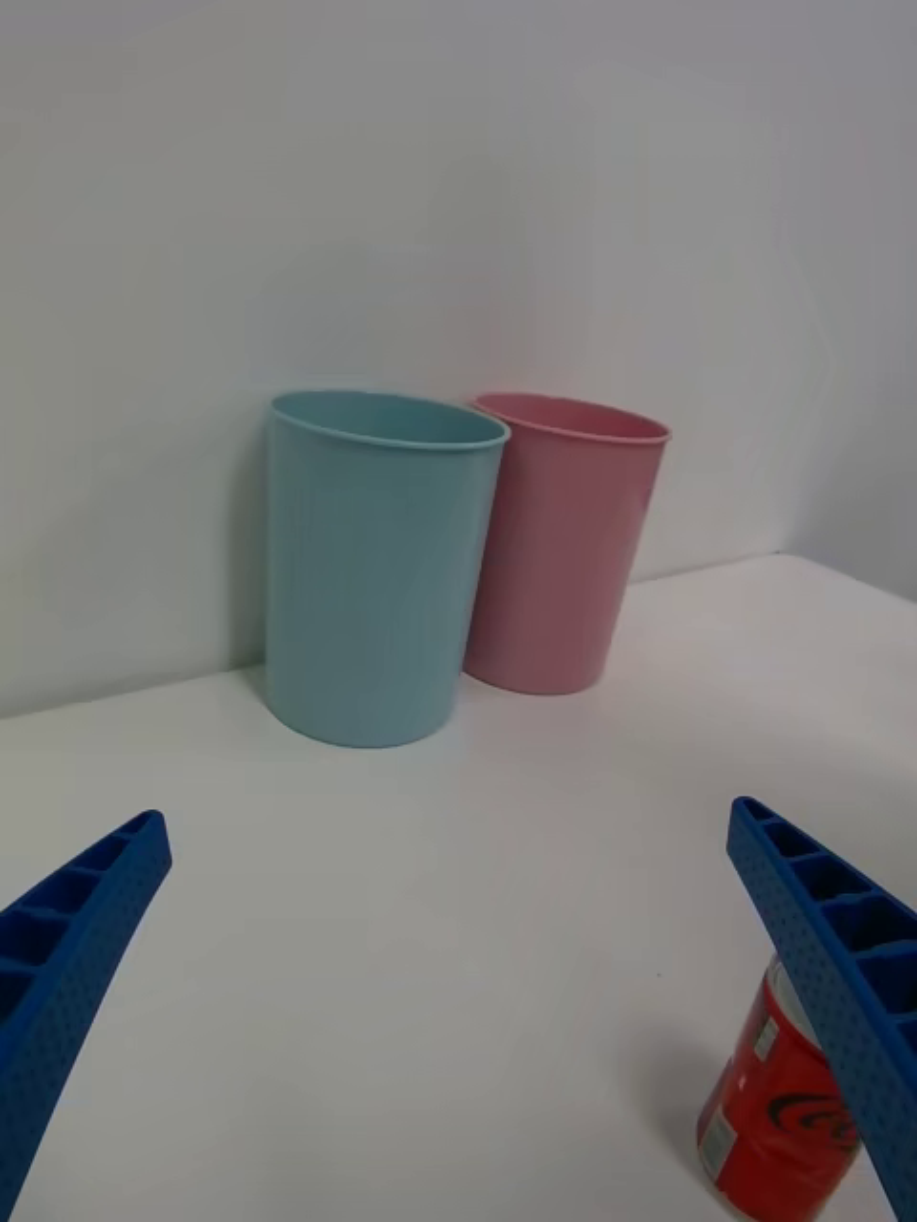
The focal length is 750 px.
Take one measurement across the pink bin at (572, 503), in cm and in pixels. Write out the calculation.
Real size ≈ 26.5 cm
Edges: (561, 692), (573, 399)
Size in pixels = √((573 - 561)² + (692 - 399)²) = 293 px
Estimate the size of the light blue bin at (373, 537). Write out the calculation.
Real size ≈ 26.6 cm
Edges: (339, 744), (395, 395)
Size in pixels = √((395 - 339)² + (744 - 395)²) = 353 px
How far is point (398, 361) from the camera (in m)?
0.588
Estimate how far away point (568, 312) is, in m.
0.666
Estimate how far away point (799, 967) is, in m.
0.114
